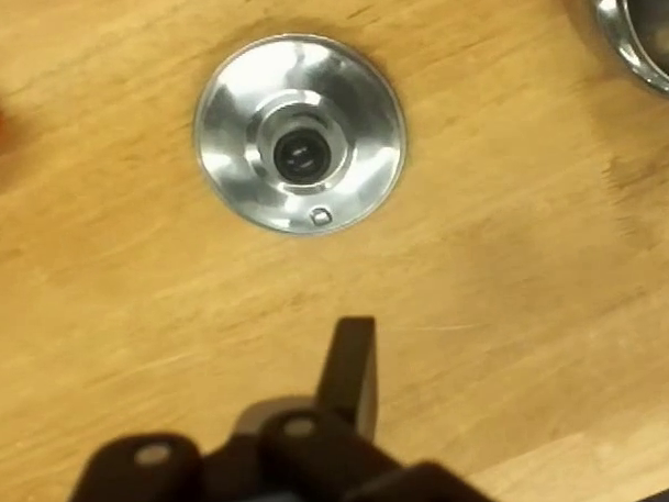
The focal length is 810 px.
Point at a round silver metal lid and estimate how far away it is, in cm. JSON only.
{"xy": [297, 127], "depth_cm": 35.8}
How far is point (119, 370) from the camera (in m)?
0.42
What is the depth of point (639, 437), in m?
0.48
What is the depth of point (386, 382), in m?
0.44
